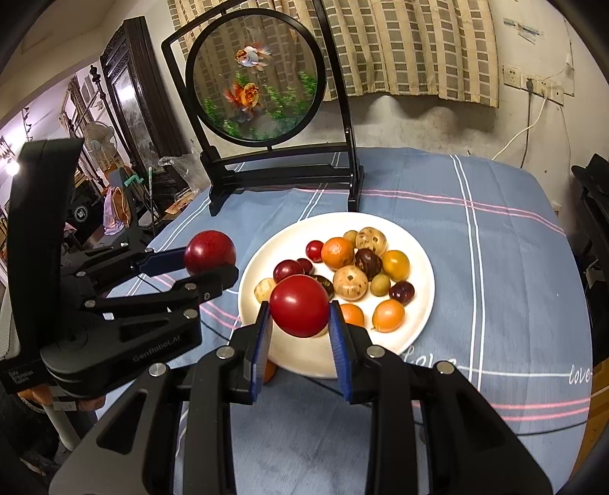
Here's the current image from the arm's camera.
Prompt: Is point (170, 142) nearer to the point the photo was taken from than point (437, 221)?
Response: No.

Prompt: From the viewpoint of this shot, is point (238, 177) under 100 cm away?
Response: Yes.

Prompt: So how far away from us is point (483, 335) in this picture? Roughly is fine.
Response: Roughly 20 cm.

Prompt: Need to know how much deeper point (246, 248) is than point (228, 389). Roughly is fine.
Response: Roughly 36 cm.

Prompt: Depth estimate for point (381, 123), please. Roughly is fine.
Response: Roughly 90 cm.

